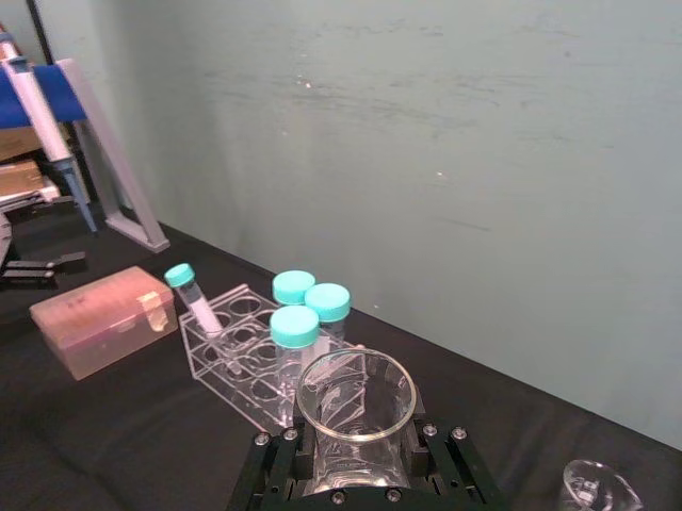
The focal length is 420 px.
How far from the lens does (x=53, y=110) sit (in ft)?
1.708

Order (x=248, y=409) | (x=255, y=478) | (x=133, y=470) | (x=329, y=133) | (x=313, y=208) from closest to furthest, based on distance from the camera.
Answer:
(x=255, y=478)
(x=133, y=470)
(x=248, y=409)
(x=329, y=133)
(x=313, y=208)

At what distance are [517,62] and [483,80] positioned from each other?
2.21 inches

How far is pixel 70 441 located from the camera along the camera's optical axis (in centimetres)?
34.6

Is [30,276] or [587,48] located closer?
[30,276]

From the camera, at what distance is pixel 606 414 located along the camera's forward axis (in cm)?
76.7

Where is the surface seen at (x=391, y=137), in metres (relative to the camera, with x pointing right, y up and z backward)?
(0.100, 0.228, -0.802)

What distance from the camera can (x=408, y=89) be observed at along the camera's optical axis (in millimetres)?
741

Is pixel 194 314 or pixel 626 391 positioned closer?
pixel 194 314

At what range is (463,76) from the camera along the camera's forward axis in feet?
2.207

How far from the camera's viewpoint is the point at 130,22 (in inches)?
46.15

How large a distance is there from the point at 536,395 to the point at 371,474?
302mm

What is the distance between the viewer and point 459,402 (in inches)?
14.99

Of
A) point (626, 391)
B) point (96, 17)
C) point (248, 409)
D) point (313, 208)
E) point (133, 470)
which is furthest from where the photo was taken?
point (96, 17)

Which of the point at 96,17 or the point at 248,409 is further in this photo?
the point at 96,17

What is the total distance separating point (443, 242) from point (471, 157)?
18.0 cm

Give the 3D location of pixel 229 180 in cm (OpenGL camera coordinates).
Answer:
(-31.1, 21.7, -119.0)

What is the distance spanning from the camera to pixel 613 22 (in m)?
0.527

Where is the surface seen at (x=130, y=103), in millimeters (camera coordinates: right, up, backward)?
(-680, 500, -1357)

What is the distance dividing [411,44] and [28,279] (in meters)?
0.646

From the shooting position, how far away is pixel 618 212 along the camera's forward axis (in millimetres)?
610

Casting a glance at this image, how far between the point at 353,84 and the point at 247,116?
0.337m

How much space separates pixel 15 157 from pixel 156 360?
4.957 ft
